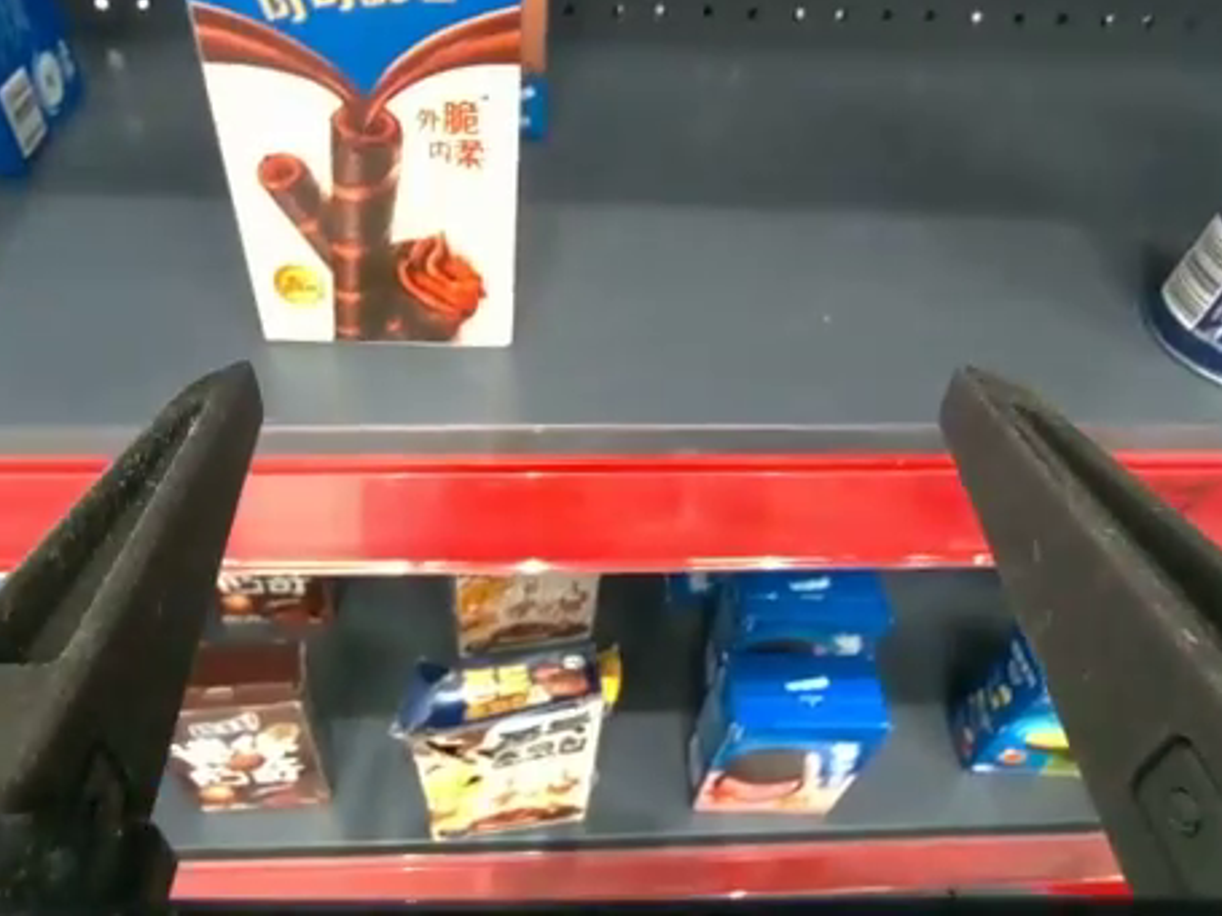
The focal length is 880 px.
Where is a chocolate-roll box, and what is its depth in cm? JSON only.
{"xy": [361, 41], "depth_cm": 21.3}
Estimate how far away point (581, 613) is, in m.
0.615
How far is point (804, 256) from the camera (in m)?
0.314
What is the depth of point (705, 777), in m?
0.542
